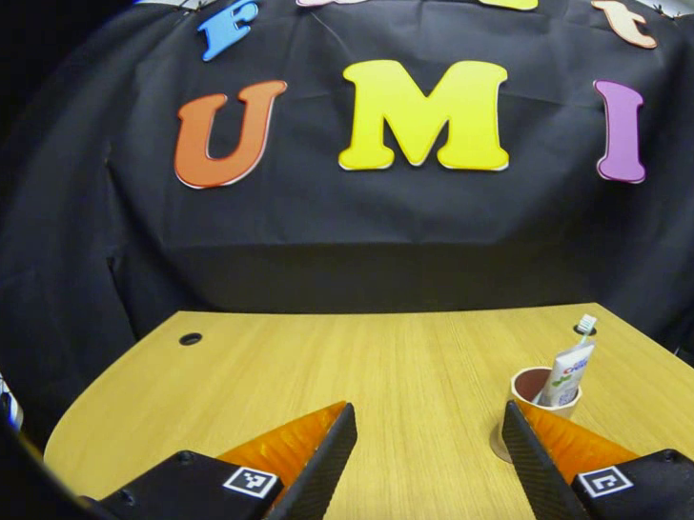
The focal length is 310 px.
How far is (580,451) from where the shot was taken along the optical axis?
0.060m

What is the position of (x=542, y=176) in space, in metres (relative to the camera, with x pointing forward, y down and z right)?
(0.491, -0.201, 0.370)

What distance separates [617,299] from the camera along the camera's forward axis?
51.2 centimetres

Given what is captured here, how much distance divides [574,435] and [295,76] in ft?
2.313

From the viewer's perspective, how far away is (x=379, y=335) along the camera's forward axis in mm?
556

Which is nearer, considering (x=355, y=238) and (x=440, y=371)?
(x=440, y=371)

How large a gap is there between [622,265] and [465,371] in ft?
1.669

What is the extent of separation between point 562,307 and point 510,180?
36.9 centimetres

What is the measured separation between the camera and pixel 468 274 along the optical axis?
0.577m

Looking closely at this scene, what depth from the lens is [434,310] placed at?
608 millimetres

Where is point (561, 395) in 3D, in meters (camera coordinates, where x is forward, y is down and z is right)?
(0.189, 0.134, 0.178)

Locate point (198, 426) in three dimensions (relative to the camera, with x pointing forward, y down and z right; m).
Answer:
(0.325, 0.240, -0.225)

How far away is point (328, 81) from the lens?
0.510 m

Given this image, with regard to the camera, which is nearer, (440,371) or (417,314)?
(440,371)

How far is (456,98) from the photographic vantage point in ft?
1.548

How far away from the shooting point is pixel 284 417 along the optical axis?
1.147 ft

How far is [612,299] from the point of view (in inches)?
20.31

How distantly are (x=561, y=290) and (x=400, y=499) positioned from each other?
589 mm

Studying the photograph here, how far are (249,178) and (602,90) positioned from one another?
2.582ft

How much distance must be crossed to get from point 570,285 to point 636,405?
373 millimetres
